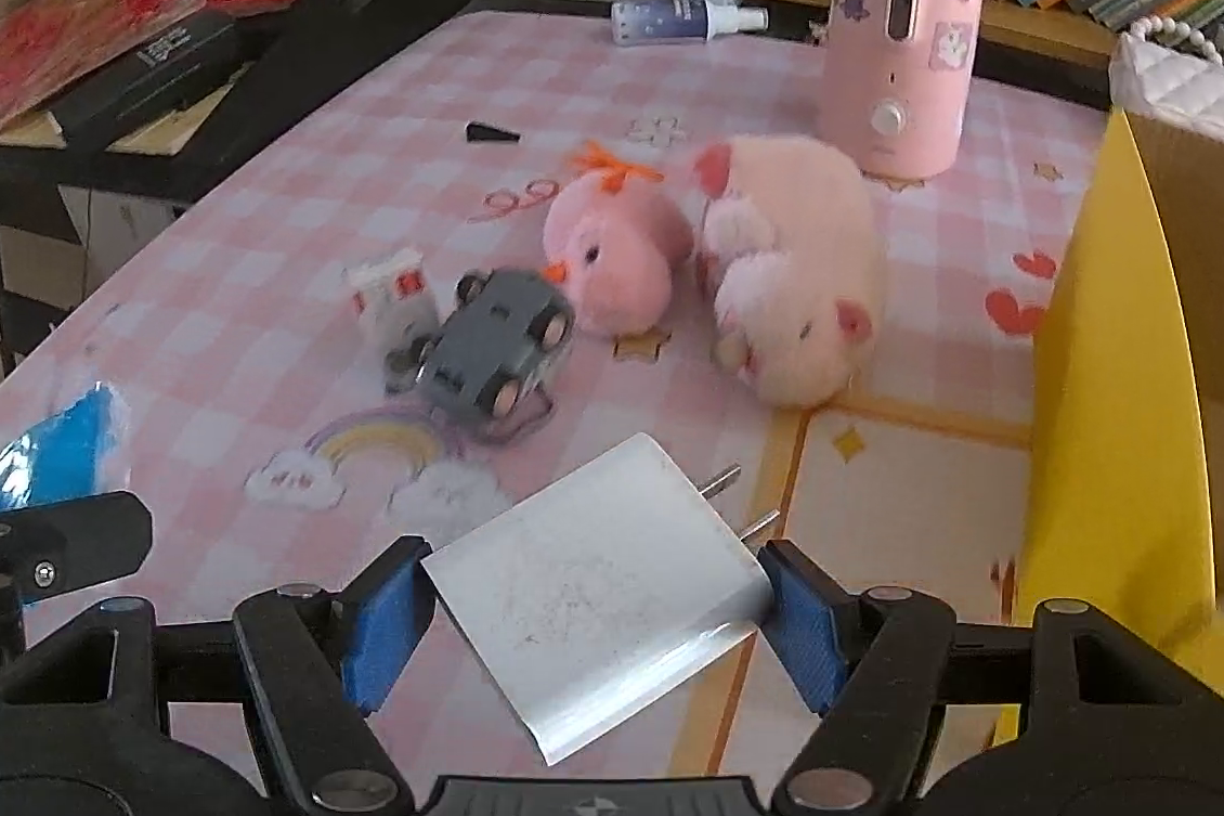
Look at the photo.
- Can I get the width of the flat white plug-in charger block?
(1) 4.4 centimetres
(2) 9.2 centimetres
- (1) 4.4 centimetres
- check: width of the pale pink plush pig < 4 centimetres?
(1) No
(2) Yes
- (1) No
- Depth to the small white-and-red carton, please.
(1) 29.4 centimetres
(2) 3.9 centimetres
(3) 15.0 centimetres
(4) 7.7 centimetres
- (1) 29.4 centimetres
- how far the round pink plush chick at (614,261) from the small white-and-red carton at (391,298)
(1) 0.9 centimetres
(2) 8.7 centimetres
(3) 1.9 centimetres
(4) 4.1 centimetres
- (2) 8.7 centimetres
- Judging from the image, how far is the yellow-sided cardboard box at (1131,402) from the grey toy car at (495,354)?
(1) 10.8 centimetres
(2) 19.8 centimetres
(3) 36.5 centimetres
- (2) 19.8 centimetres
